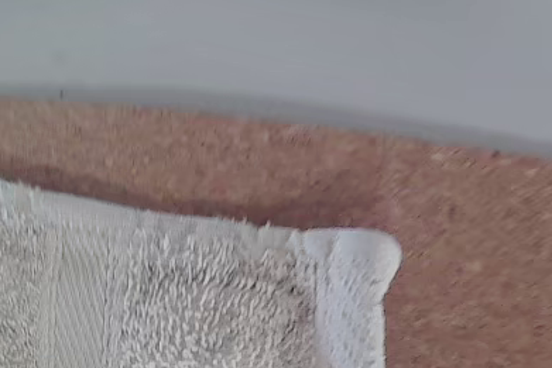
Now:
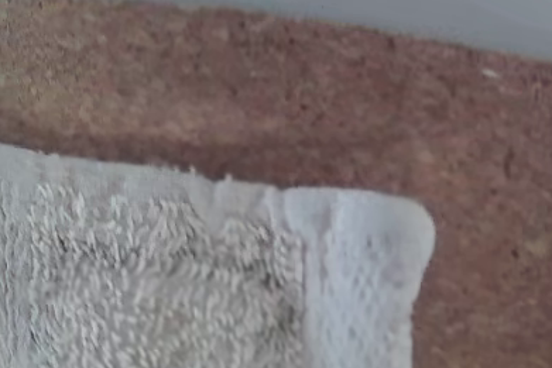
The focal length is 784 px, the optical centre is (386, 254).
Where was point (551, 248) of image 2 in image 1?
[484, 267]
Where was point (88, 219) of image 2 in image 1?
[170, 251]
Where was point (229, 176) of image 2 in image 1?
[268, 224]
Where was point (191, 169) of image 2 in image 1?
[243, 219]
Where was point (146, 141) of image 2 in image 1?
[214, 201]
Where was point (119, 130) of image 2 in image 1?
[195, 194]
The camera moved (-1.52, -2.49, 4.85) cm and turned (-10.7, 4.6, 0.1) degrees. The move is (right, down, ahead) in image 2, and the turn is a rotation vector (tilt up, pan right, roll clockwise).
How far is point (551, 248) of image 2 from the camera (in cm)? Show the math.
In image 1: (484, 267)
Lens distortion: small
Corrected for the turn = (484, 267) rotated by (10.7, -4.6, -0.1) degrees = (421, 120)
Parallax in x = 421 - 551 = -130 px
Pixels from centre = 421 - 386 = 35 px
Depth = (focal length * move right - pixels from centre * move ahead) / parallax = (784 * (-1.52) - 35 * 4.85) / (-130) = (-1191.68 - 169.75) / (-130) = -1361.43 / (-130) = 10.5 cm
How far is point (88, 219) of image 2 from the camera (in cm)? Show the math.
In image 1: (170, 251)
Lens distortion: too large to triangulate
Depth by eye: about 11.0 cm
